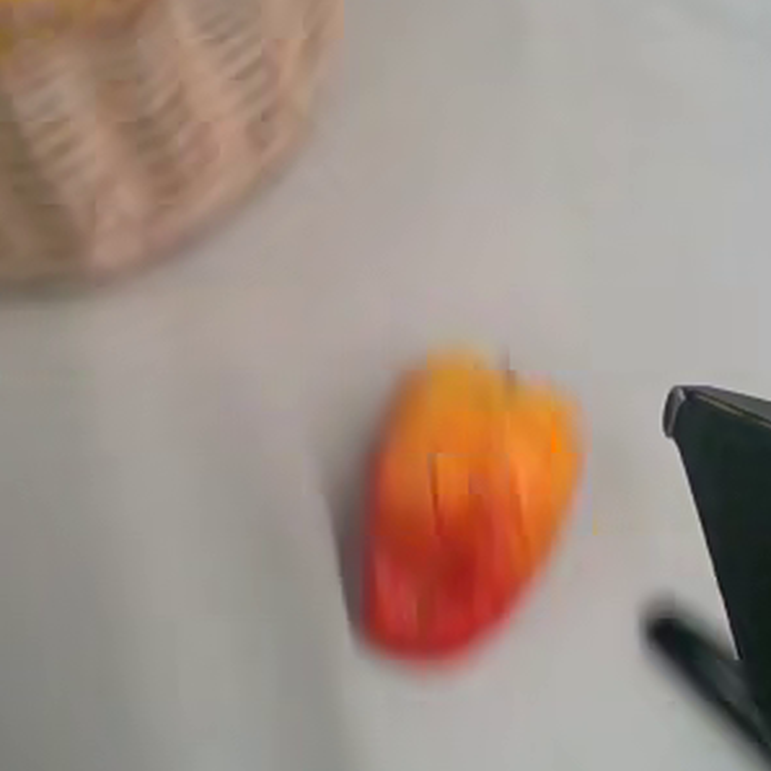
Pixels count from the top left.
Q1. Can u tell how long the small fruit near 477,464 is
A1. close to 2.7 inches

